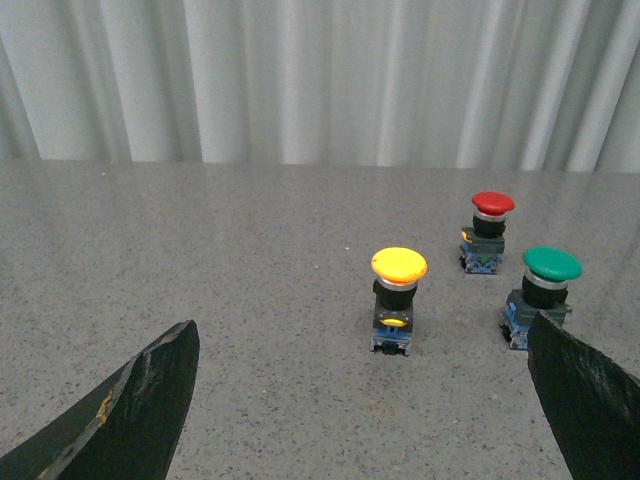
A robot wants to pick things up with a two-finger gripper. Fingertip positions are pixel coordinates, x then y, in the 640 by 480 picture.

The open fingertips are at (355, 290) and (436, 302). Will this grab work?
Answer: Yes

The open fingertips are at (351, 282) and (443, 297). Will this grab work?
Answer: Yes

